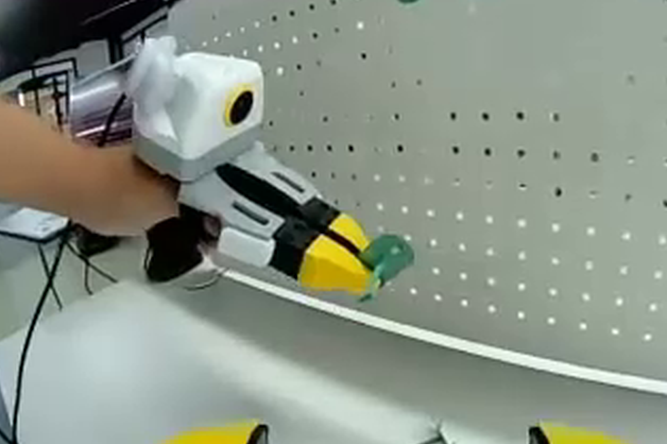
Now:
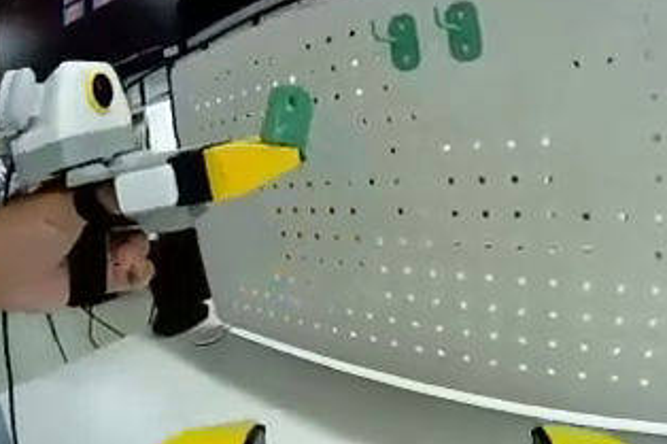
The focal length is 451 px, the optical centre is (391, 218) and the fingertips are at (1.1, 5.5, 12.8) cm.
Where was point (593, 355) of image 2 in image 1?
[595, 306]
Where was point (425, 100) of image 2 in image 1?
[429, 34]
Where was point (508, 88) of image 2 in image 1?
[516, 21]
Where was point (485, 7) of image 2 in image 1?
out of view
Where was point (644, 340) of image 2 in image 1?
[649, 293]
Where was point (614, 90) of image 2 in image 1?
[626, 28]
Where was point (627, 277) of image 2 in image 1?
[633, 224]
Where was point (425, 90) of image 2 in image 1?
[429, 23]
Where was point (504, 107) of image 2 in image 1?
[510, 41]
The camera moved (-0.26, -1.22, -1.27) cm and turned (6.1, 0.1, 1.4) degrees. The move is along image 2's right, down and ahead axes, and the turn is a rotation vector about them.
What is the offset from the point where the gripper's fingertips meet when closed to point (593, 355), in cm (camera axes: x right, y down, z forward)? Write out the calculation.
Same point in image 1: (595, 306)
Lens distortion: too large to triangulate
Estimated depth: about 30.9 cm
Right of the camera: about 15.5 cm
Down from the camera: about 10.5 cm
Offset = (right, down, depth) - fingertips = (15.5, 10.5, 30.9) - (1.1, 5.5, 12.8) = (14.4, 5.0, 18.1) cm
Between the fingers? no
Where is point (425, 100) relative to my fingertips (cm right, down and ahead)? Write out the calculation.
Same point in image 1: (429, 34)
Lens distortion: too large to triangulate
Estimated depth: about 33.6 cm
Right of the camera: about 2.6 cm
Down from the camera: about -9.0 cm
Offset = (right, down, depth) - fingertips = (2.6, -9.0, 33.6) - (1.1, 5.5, 12.8) = (1.5, -14.5, 20.8) cm
Between the fingers? no
